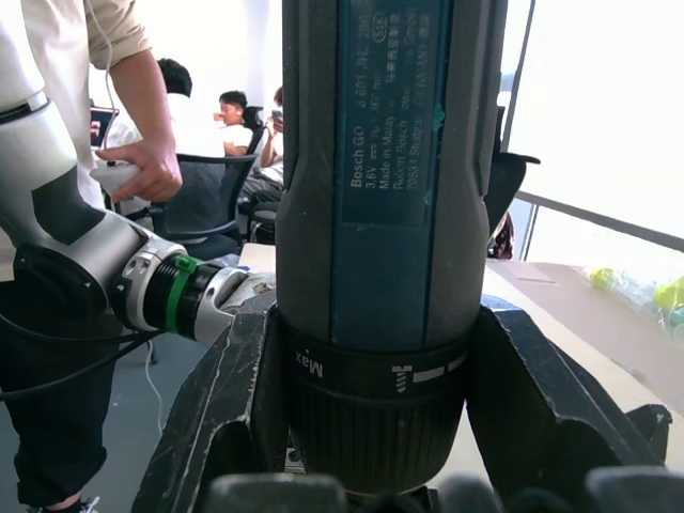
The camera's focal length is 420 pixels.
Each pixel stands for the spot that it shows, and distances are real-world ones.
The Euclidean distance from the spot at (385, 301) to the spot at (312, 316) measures 1.3 centimeters.
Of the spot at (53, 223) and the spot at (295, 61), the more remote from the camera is the spot at (53, 223).
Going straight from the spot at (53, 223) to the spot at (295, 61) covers 26.0 centimeters.
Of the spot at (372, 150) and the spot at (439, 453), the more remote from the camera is the spot at (439, 453).
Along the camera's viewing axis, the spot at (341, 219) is 6.5 centimeters out.
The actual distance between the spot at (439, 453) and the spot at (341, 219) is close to 5.3 centimeters.
